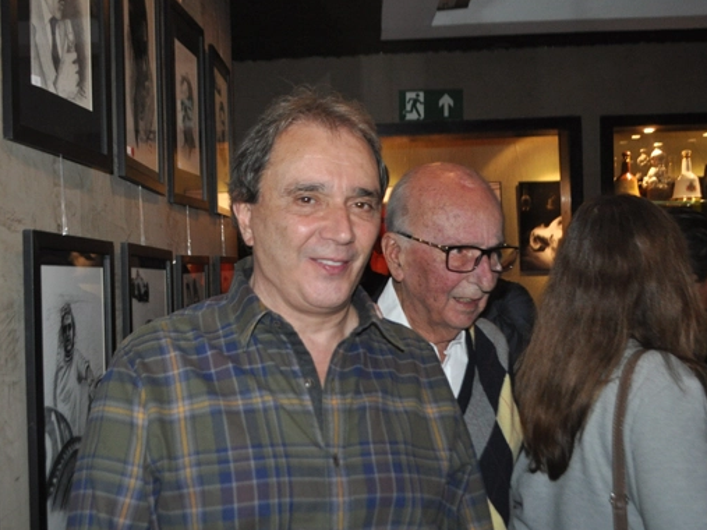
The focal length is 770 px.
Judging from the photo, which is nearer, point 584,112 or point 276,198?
point 276,198

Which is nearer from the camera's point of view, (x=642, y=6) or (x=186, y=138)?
(x=186, y=138)

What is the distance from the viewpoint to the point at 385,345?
1491 millimetres

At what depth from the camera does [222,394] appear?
1.25 m

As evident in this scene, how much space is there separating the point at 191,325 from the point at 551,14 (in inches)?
169

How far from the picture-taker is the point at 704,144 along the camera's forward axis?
19.3 ft

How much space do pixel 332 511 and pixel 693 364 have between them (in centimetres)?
83

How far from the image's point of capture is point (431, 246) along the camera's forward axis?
6.33ft

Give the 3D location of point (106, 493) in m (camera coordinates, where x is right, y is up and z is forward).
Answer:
(-0.36, -0.34, 1.12)

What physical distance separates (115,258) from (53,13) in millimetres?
633

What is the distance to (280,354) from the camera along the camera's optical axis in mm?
1319

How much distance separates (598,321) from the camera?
1.62 metres

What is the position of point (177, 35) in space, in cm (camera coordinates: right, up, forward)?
(-59, 77, 256)

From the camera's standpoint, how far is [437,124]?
5639mm

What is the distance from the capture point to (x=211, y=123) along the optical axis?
3.08m

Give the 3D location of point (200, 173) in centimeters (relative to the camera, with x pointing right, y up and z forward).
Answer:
(-58, 35, 289)

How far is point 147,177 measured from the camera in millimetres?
2052

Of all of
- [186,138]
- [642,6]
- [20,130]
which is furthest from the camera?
[642,6]

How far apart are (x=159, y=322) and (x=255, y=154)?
35 cm

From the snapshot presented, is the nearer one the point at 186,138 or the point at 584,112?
the point at 186,138

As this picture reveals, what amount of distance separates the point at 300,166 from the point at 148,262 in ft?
3.10

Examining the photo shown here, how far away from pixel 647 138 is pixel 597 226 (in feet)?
14.9

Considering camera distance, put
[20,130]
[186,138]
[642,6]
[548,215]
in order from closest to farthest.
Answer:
[20,130] < [186,138] < [642,6] < [548,215]
